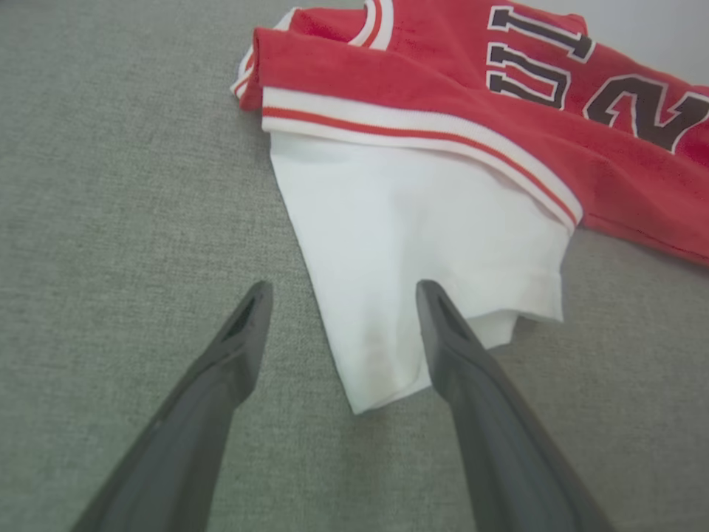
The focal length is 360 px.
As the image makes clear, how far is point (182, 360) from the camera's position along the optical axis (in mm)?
109

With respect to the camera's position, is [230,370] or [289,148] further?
[289,148]

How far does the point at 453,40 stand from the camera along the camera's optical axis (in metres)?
0.20

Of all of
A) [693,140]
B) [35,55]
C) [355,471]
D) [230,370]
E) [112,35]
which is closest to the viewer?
[230,370]

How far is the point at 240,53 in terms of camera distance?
19.4cm

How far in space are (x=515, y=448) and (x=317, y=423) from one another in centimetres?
6.7

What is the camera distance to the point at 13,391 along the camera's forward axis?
91 mm

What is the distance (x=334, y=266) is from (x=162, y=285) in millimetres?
61

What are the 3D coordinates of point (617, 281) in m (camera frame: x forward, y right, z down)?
(0.177, 0.130, 0.008)

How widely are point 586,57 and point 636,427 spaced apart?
0.20 meters

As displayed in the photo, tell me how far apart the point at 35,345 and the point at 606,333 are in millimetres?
218

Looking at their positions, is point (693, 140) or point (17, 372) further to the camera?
point (693, 140)

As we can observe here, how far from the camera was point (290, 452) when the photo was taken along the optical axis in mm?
106

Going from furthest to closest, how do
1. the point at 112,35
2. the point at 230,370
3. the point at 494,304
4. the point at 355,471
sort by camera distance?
1. the point at 112,35
2. the point at 494,304
3. the point at 355,471
4. the point at 230,370

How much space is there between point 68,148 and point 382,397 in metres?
0.15

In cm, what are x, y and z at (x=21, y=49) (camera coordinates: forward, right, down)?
(15.5, -15.6, -10.3)

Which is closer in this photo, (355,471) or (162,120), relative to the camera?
(355,471)

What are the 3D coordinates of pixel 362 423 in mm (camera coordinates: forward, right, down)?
(116, 3, 53)

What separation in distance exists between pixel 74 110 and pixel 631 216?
26.6cm

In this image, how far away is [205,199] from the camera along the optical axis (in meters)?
0.14

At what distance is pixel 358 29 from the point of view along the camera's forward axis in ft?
0.62

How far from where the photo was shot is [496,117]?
0.17 meters

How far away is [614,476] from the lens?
0.13 metres
